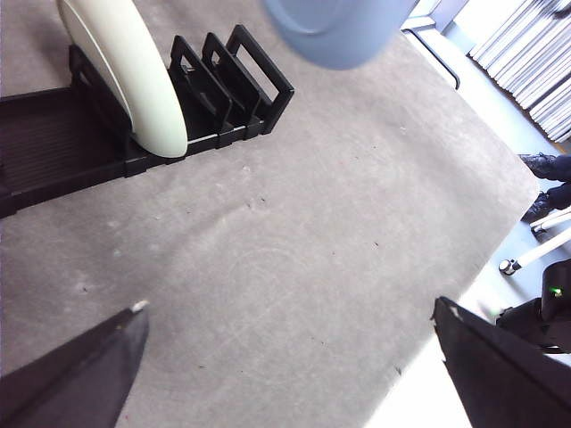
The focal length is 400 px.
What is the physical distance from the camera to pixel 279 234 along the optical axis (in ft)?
1.553

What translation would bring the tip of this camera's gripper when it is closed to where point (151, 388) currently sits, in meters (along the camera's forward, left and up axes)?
(0.209, 0.116, -0.112)

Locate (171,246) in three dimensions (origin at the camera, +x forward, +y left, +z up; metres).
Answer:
(0.405, 0.120, -0.032)

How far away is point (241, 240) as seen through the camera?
444 mm

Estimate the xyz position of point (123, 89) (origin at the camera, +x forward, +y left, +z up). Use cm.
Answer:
(31.6, 13.1, 9.7)

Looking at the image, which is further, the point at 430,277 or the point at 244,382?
the point at 430,277

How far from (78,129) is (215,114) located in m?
0.147

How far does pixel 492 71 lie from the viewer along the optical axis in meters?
3.333

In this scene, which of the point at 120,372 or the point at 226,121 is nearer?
the point at 120,372

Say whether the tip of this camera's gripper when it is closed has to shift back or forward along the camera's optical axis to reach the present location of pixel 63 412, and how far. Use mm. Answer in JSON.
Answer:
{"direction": "back", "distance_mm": 38}

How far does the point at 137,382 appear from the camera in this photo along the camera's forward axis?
1.083 feet

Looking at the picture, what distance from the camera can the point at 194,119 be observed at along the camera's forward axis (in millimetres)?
501

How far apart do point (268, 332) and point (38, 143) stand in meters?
0.290

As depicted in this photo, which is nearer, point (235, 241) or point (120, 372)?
point (120, 372)

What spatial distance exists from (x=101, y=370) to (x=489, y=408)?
0.300 ft

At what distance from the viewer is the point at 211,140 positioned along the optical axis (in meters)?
0.483

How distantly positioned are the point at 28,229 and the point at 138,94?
160 millimetres

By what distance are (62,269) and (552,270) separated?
0.542m

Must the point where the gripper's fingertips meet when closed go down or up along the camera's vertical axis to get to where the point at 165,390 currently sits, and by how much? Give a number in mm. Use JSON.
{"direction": "down", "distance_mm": 116}

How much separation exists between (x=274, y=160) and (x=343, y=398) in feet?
0.973

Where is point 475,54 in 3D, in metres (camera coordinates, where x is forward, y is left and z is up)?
(3.361, -1.513, 1.322)

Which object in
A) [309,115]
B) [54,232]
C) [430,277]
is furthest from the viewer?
[309,115]

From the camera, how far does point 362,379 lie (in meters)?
0.422

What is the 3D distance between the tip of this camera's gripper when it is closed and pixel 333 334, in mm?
328

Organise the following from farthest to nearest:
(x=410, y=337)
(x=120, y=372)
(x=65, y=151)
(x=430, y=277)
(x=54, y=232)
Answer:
(x=430, y=277) > (x=410, y=337) > (x=65, y=151) > (x=54, y=232) > (x=120, y=372)

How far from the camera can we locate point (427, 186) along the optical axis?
669 mm

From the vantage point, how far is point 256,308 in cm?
40.9
